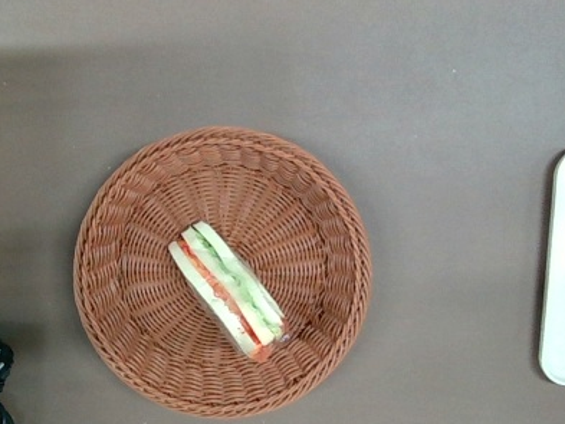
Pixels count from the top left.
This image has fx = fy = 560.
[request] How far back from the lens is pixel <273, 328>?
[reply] 48.9 cm
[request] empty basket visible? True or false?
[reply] false
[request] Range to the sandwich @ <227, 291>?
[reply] 50.7 cm
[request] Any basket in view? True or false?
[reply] true
